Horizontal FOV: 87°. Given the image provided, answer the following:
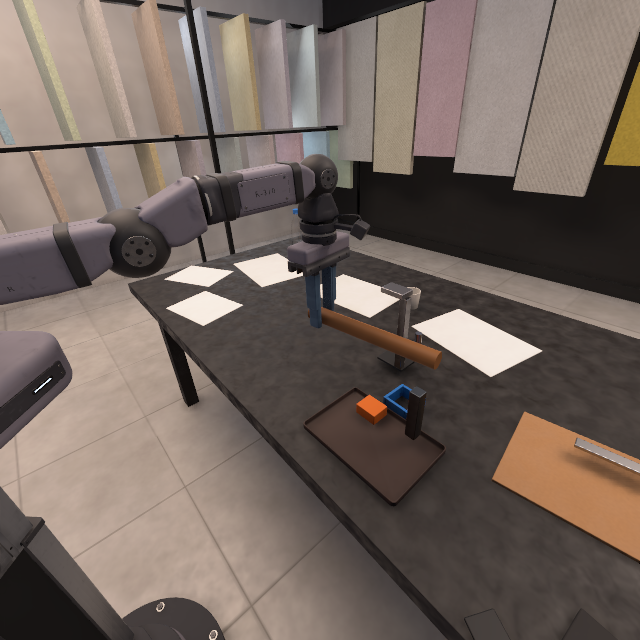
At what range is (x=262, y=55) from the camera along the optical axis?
3363 millimetres

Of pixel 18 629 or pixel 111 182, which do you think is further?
pixel 111 182

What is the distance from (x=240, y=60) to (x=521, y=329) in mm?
3350

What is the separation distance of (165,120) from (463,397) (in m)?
3.29

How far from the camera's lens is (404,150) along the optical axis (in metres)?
3.46

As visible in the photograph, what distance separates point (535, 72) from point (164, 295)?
9.801 feet

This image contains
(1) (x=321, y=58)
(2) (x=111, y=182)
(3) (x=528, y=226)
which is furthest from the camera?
(1) (x=321, y=58)

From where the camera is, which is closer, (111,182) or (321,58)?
(111,182)

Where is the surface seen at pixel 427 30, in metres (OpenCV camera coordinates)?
(0.920, -2.478, 2.895)

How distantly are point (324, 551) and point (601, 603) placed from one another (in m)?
1.01

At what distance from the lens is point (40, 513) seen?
1495 mm

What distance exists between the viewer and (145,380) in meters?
2.26

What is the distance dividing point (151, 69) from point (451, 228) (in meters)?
3.30

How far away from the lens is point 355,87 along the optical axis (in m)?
3.63

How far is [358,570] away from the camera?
49.34 inches

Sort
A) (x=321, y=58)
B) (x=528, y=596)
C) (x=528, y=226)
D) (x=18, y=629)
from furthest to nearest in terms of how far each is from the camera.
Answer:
1. (x=321, y=58)
2. (x=528, y=226)
3. (x=18, y=629)
4. (x=528, y=596)

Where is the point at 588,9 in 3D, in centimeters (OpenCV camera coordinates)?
(170.2, -196.8, 214.4)

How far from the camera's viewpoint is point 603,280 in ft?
9.85

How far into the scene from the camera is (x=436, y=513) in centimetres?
64.1

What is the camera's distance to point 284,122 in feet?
11.38

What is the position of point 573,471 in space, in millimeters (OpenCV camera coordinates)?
(520, 311, 694)

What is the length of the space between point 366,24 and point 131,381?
12.603ft

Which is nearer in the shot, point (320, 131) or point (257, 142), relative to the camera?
point (257, 142)
